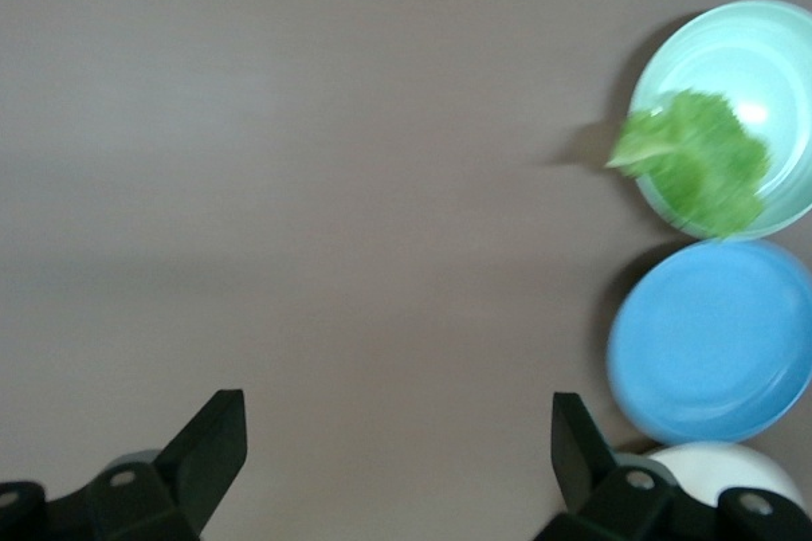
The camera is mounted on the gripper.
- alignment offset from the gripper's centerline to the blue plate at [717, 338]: right 27 cm; down 7 cm
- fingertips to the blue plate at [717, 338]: 42 cm
